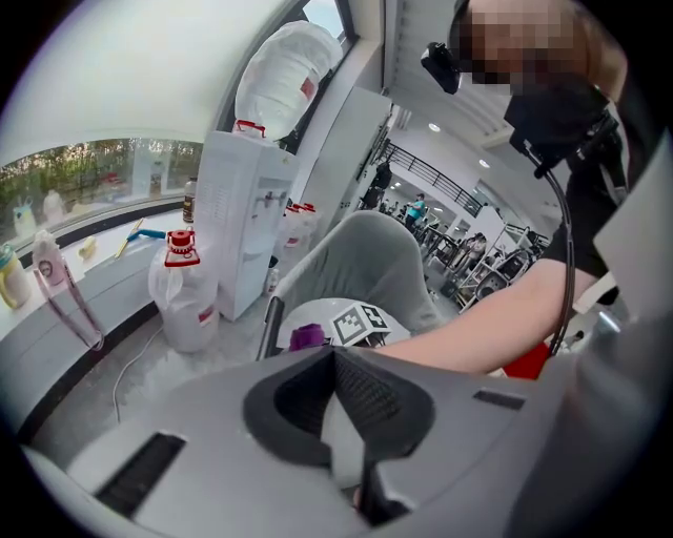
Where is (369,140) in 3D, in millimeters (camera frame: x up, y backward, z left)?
(1265, -1277, -335)

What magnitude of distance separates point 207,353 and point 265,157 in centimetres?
85.2

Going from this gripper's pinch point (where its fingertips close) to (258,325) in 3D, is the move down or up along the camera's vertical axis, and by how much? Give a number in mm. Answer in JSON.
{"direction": "down", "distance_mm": 268}

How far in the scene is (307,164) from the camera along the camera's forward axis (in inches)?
58.18

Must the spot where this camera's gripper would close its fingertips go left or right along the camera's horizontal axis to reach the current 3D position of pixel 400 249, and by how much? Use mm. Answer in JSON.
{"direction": "right", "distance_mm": 185}

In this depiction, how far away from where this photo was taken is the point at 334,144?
1353mm

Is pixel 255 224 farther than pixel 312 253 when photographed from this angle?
Yes

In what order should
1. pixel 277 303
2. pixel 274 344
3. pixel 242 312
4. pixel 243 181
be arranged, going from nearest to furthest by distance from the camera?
pixel 274 344
pixel 277 303
pixel 243 181
pixel 242 312

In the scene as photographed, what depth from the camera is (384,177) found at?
283.4 centimetres

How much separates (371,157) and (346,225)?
1970 millimetres

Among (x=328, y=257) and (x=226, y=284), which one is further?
(x=226, y=284)

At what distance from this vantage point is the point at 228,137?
0.358 metres

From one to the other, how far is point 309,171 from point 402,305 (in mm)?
1610

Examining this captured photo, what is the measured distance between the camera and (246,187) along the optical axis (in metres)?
0.432

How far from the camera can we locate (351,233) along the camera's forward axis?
1.302 ft

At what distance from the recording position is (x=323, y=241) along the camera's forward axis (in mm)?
369

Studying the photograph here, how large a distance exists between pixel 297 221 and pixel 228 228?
840 mm

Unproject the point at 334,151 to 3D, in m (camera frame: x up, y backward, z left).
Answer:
(1.191, -1.385, 0.002)

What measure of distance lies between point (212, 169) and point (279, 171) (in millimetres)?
237

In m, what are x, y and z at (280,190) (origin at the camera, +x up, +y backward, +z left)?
(0.325, -0.592, 0.224)

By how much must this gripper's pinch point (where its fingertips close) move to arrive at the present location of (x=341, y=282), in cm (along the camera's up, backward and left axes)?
(1.8, -34.9, -1.0)

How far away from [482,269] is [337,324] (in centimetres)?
392.0

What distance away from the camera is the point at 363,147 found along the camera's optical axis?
4.333 ft

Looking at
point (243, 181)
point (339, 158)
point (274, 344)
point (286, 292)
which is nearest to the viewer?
point (274, 344)

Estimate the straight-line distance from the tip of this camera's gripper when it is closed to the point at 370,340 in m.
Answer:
0.185

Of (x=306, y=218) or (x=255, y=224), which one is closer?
(x=255, y=224)

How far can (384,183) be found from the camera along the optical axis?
291.7cm
